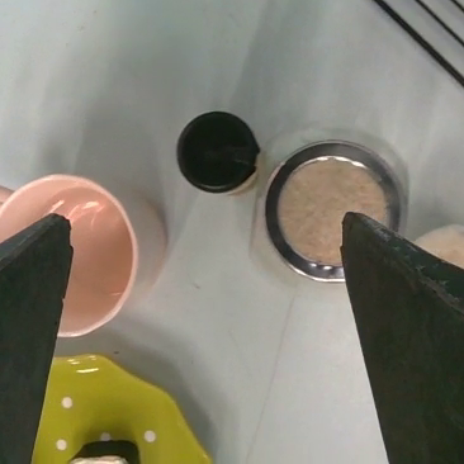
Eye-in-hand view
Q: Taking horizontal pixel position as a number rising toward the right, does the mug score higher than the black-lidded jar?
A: No.
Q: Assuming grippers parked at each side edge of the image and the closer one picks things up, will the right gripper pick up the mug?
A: No.
